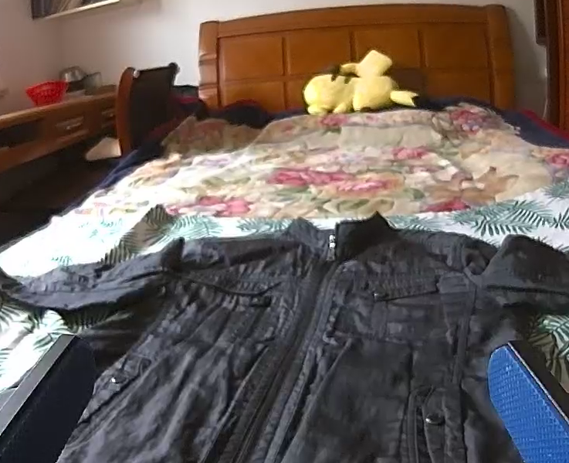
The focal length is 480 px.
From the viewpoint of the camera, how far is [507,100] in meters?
1.90

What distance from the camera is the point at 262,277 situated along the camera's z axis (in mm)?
696

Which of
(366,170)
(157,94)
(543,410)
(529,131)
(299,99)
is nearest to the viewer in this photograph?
(543,410)

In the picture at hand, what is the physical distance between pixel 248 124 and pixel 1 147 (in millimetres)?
995

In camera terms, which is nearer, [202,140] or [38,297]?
[38,297]

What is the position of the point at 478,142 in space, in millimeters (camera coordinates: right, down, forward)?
(633, -285, 1443)

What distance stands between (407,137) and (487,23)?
812mm

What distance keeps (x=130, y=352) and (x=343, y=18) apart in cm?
188.6

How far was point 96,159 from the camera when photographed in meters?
1.85

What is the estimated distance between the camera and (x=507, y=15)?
6.070 feet

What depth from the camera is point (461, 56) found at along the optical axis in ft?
6.23

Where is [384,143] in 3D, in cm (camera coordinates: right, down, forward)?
(35.0, -30.5, 161.1)

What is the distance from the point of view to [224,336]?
21.81 inches

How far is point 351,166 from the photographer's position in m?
1.36

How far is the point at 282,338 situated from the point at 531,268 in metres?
0.33

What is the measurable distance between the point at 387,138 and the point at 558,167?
761 mm

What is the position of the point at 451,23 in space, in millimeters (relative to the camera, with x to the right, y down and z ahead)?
(746, -921, 1885)

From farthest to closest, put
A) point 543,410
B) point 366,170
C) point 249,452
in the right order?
point 366,170 → point 249,452 → point 543,410

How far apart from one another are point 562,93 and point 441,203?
1052 mm

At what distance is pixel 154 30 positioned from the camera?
7.248 ft

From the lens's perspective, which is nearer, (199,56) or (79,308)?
(79,308)

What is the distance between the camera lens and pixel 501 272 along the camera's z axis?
1.844 feet

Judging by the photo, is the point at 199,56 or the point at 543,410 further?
the point at 199,56
